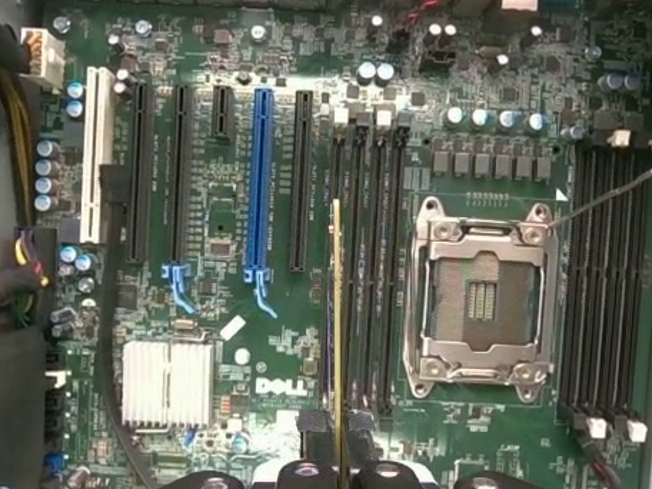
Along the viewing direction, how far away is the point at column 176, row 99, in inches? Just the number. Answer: 11.0
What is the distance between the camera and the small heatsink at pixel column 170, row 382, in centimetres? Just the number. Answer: 28.1
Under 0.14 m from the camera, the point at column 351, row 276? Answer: no
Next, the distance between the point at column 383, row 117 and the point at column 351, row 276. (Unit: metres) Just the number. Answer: 0.080
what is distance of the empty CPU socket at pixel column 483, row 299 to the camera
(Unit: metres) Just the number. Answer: 0.289
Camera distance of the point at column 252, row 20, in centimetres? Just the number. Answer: 28.7
